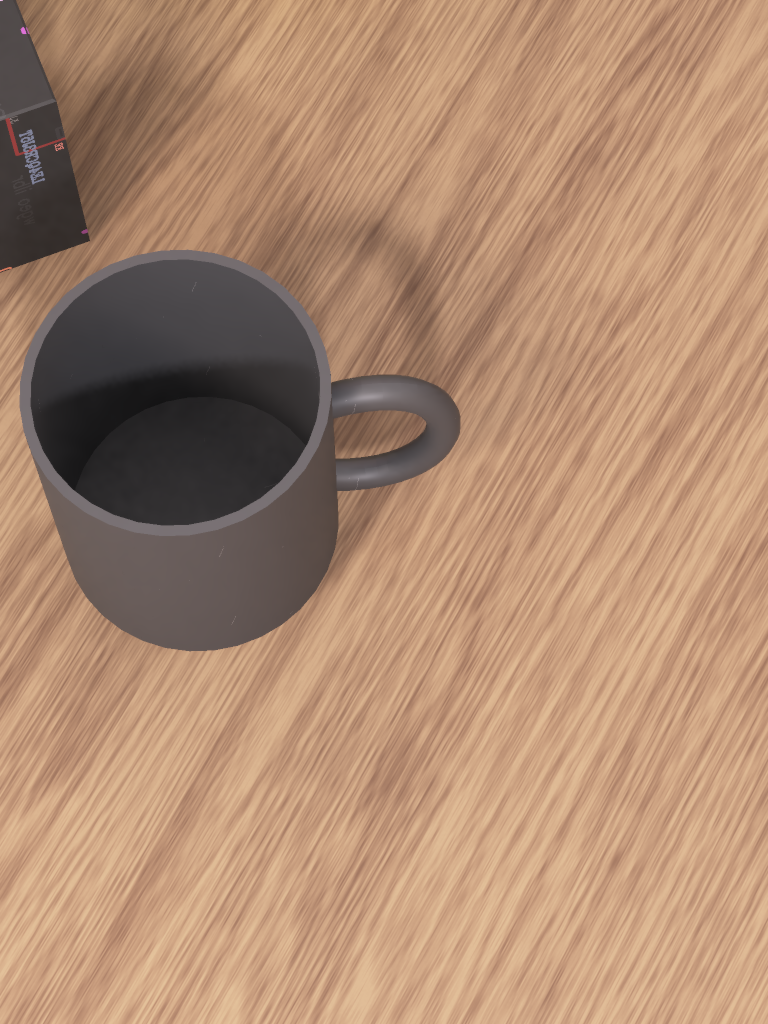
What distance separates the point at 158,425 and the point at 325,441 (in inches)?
4.35

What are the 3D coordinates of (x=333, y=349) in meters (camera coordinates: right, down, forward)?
(-0.016, -0.051, 0.825)

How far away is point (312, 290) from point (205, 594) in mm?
133

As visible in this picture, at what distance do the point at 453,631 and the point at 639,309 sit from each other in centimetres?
12.2

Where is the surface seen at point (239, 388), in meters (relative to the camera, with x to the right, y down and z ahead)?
(-0.044, -0.038, 0.804)

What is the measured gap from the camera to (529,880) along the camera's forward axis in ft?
2.507

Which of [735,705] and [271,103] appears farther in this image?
[271,103]

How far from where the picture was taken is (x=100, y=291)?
728mm

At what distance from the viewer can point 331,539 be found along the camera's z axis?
78.6 centimetres

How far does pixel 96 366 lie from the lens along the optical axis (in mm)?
765

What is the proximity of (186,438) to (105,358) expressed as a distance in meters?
0.053

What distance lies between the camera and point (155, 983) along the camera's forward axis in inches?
29.68

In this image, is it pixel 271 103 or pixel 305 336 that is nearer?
pixel 305 336

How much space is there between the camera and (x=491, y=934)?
2.489 feet

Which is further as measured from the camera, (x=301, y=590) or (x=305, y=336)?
(x=301, y=590)

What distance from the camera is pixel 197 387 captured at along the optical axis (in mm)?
808

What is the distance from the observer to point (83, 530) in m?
0.718

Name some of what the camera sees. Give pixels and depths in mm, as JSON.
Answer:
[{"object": "mug", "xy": [199, 439], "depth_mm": 810}]
